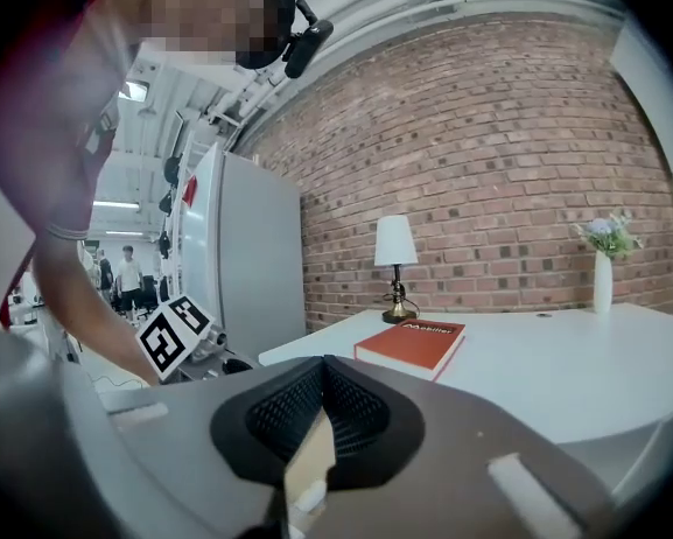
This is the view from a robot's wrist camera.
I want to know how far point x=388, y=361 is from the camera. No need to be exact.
The camera is 29 cm from point x=388, y=361.
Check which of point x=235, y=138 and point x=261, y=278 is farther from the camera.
Point x=235, y=138 is further.
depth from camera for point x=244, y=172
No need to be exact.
Its depth is about 72 cm.
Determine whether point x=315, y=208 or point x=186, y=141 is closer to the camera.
Point x=315, y=208 is the nearer one.
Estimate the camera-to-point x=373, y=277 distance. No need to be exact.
I'd estimate 86 cm.
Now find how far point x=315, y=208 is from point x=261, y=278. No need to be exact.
roughly 56 cm
